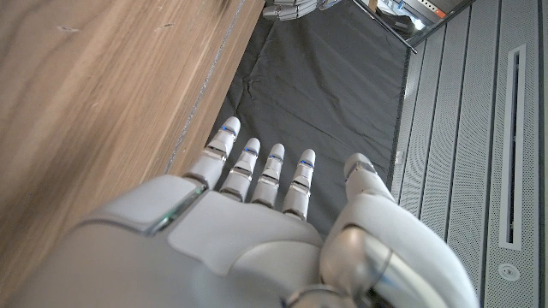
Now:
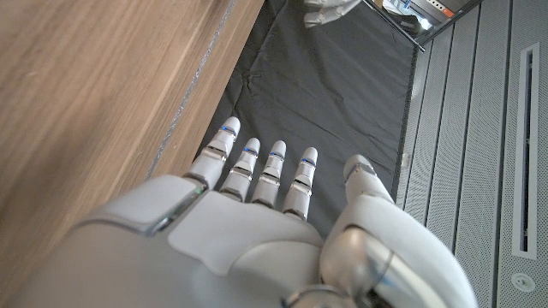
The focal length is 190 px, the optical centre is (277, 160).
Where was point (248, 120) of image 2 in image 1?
[249, 123]
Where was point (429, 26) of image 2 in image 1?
[422, 26]
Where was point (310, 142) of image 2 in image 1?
[308, 143]
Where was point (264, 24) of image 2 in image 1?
[262, 30]
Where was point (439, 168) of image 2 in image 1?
[432, 166]
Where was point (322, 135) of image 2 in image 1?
[319, 136]
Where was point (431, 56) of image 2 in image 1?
[424, 56]
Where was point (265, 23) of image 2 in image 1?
[264, 29]
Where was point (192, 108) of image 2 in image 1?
[199, 115]
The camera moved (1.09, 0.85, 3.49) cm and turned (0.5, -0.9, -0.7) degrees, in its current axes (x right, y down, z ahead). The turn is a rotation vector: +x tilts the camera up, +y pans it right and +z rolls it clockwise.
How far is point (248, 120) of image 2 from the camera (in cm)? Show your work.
Same point in image 1: (249, 123)
Lens distortion: small
Without the rotation = (249, 123) rotated by (-0.5, 0.9, 0.7) degrees = (253, 124)
Shift in x = 253 - 248 = 5 px, too small to triangulate
Estimated depth ≈ 67.1 cm
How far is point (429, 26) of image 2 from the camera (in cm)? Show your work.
Same point in image 1: (422, 26)
Lens distortion: small, but non-square pixels can throw off triangulation
Estimated depth ≈ 203.3 cm
